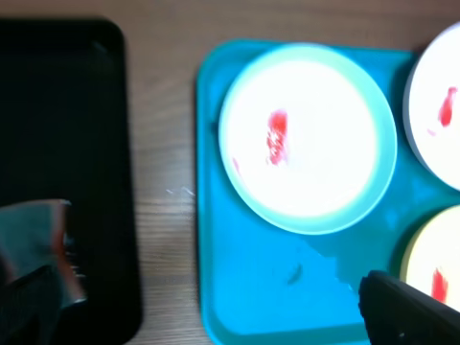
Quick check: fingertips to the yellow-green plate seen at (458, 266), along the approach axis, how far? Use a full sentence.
Only counting the approach direction, the yellow-green plate is forward of the fingertip plane by 19.1 cm.

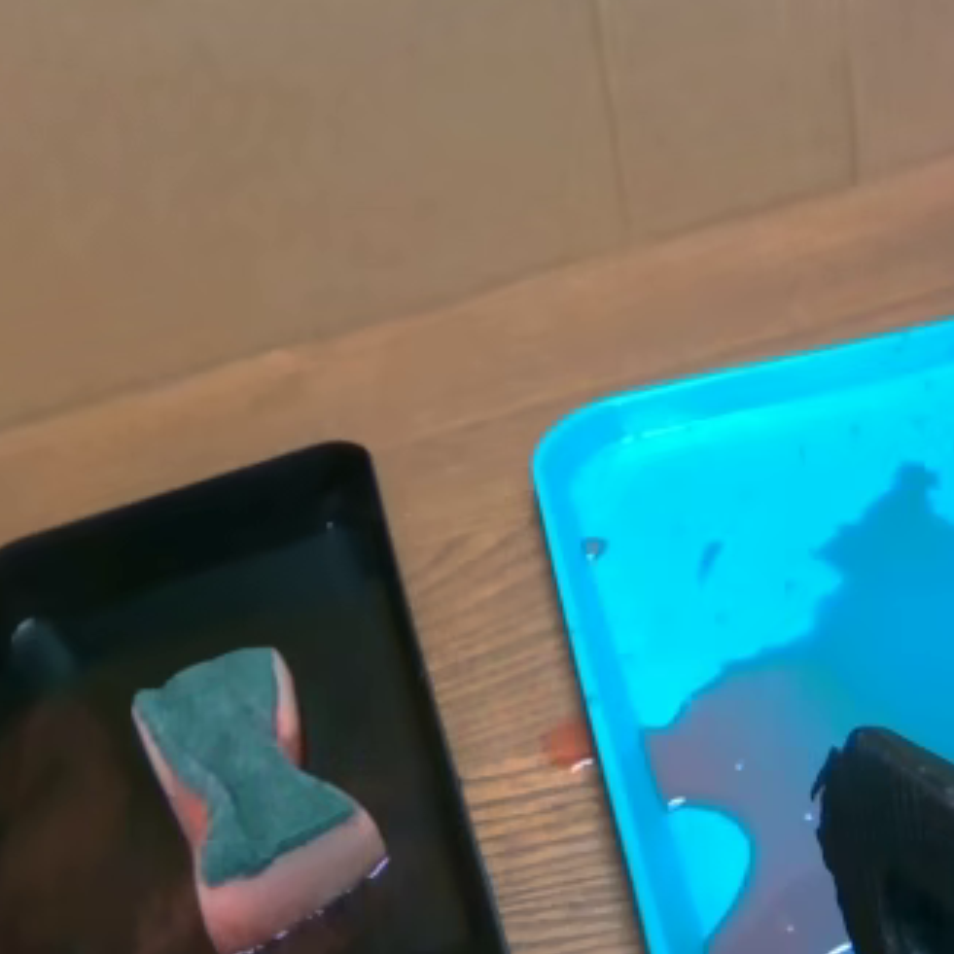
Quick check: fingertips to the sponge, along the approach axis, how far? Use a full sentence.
Only counting the approach direction, the sponge is forward of the fingertip plane by 11.5 cm.

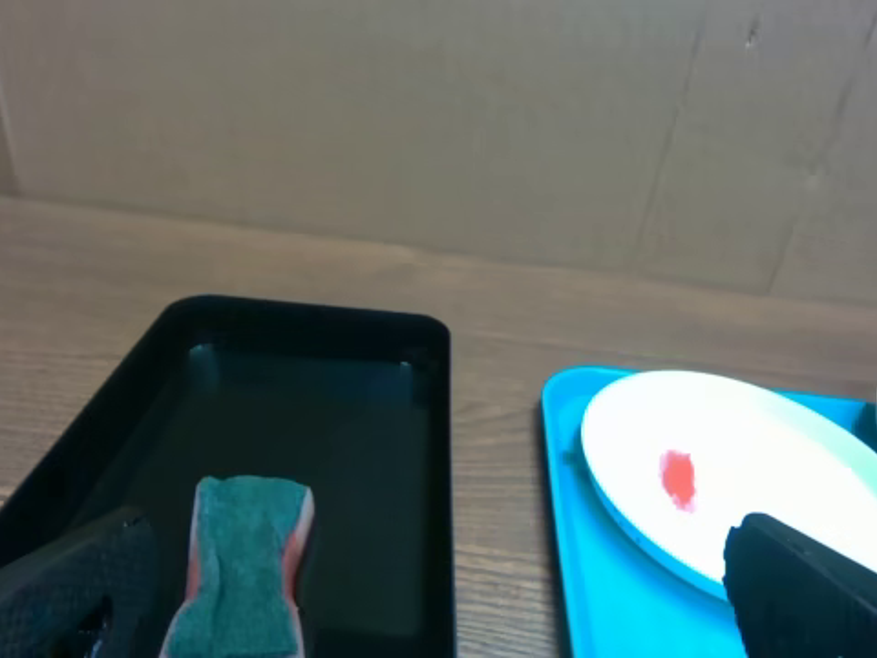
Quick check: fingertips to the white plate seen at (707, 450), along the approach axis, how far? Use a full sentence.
Only counting the approach direction, the white plate seen at (707, 450) is forward of the fingertip plane by 23.5 cm.

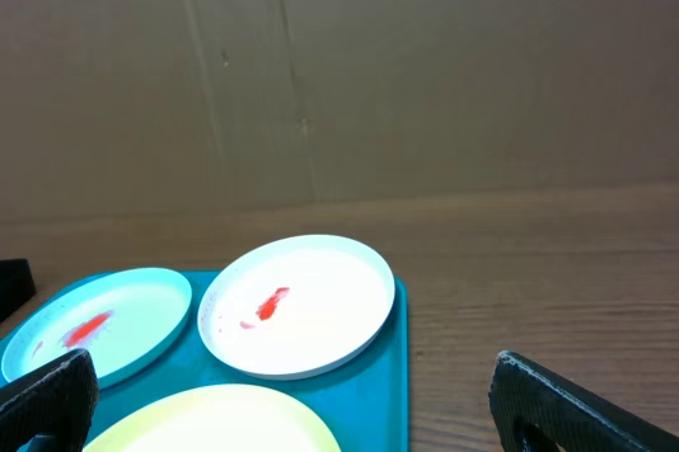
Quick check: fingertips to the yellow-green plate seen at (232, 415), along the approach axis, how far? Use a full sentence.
Only counting the approach direction, the yellow-green plate is forward of the fingertip plane by 14.1 cm.

